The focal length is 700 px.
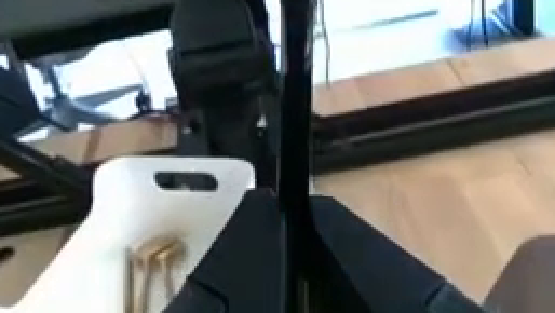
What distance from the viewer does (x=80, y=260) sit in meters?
0.520

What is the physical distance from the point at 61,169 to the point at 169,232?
12.6 centimetres

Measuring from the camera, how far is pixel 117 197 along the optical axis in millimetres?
565

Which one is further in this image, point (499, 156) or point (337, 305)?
point (499, 156)

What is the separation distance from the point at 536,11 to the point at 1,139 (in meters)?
2.711

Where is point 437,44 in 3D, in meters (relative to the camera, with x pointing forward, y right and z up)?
(2.713, 0.615, 0.438)

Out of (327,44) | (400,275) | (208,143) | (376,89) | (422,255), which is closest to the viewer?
(400,275)

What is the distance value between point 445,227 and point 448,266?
0.139 feet

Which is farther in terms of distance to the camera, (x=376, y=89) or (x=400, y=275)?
(x=376, y=89)

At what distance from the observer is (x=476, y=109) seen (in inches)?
26.68

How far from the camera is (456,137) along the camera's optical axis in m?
0.648

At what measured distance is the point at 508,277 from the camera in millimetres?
402

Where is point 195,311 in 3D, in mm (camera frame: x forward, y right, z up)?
(68, -8, -15)

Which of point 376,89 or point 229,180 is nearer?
point 229,180

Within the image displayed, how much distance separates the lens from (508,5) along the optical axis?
2784 millimetres

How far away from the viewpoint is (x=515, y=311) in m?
0.417

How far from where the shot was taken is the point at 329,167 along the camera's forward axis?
650mm

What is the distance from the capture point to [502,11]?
9.321 feet

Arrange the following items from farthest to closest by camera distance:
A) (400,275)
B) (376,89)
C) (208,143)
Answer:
(376,89), (208,143), (400,275)

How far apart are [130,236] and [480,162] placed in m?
0.306

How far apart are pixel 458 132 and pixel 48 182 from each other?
1.233 ft

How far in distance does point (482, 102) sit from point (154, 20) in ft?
1.634

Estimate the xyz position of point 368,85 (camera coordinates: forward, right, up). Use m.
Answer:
(0.769, 0.098, 0.079)
